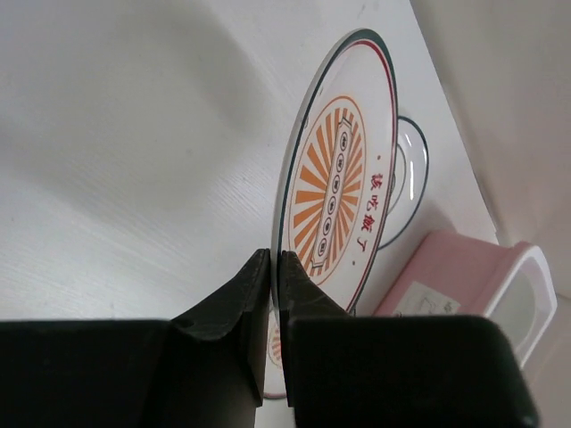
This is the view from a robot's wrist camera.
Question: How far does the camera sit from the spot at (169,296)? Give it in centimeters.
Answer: 33.5 centimeters

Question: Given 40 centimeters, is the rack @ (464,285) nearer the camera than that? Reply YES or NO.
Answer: NO

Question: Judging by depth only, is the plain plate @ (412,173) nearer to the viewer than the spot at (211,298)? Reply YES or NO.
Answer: NO

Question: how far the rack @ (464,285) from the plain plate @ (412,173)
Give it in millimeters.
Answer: 172 millimeters

